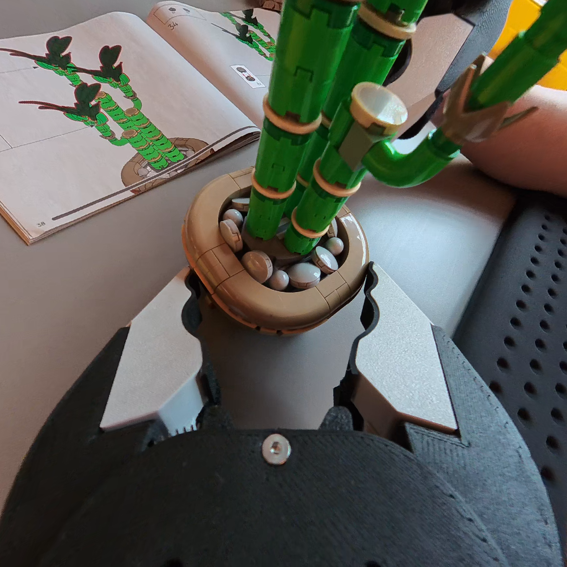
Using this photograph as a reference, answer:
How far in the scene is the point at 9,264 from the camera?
13.2 centimetres

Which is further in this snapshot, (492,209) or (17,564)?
(492,209)

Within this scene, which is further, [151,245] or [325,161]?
[151,245]

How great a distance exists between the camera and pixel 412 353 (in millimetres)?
76

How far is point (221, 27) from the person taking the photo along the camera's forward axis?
0.270 m

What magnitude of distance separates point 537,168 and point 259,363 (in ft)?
1.186

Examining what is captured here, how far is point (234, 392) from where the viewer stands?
0.452 feet

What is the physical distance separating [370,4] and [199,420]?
127mm

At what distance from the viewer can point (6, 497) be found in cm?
9.9

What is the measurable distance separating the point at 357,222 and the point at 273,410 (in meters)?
0.121

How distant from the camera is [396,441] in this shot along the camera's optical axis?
0.200 feet

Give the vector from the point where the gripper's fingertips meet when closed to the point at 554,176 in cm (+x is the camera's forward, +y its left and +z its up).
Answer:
(11.0, -29.9, 10.4)

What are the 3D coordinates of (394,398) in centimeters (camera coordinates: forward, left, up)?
(6.3, -3.0, -3.1)

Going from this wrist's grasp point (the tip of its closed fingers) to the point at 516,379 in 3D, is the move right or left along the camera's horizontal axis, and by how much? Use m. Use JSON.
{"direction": "right", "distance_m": 0.164}

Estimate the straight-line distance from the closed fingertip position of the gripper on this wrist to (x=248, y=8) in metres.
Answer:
0.383

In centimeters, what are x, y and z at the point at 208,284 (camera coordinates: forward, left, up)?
(11.1, 3.5, 0.0)

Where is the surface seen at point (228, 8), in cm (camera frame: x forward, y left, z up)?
(29.8, 6.9, 34.4)

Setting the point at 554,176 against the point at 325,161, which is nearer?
the point at 325,161

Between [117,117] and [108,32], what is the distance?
0.333 feet

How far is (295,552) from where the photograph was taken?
0.038 m

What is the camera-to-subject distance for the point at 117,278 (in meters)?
0.145

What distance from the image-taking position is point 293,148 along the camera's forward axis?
75 mm

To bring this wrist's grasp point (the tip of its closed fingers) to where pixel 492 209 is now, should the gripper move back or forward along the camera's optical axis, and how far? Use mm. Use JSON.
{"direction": "forward", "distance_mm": 128}

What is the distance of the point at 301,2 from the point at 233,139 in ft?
0.580

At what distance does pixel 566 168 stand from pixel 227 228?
1.216 ft

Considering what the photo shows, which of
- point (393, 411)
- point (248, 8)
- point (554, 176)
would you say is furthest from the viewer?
point (248, 8)

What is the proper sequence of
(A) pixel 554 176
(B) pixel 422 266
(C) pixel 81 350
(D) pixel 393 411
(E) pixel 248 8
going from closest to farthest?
(D) pixel 393 411 → (C) pixel 81 350 → (B) pixel 422 266 → (A) pixel 554 176 → (E) pixel 248 8
